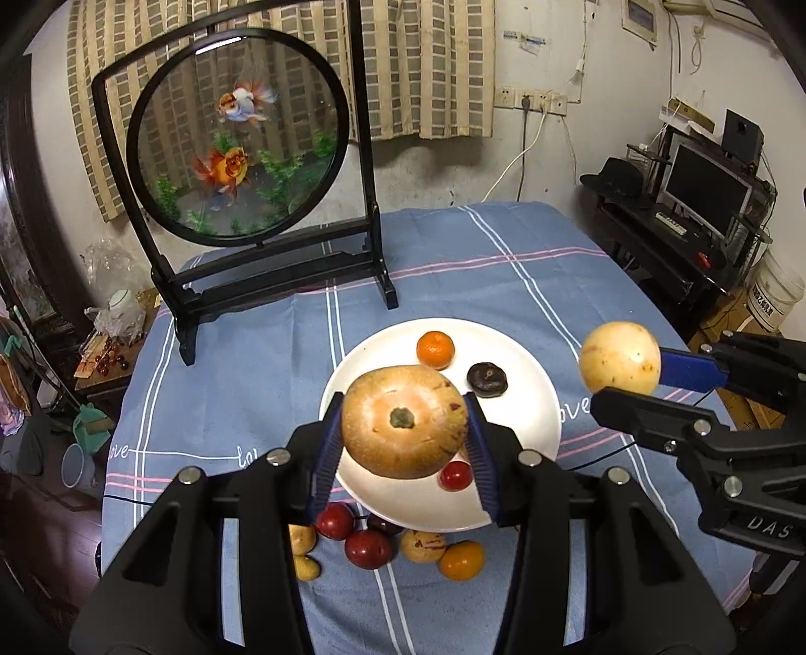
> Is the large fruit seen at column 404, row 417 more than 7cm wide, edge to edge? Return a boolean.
false
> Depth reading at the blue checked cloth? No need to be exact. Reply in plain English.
The camera is 48cm from the blue checked cloth.
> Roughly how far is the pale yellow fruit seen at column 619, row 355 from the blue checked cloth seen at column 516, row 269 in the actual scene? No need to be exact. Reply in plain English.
Around 42cm, point to point.
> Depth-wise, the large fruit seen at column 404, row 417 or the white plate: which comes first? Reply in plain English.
The large fruit is in front.
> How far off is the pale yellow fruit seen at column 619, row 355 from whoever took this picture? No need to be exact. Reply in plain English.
Around 10cm.
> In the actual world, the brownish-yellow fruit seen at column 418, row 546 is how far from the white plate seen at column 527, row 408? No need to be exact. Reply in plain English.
That's roughly 19cm.
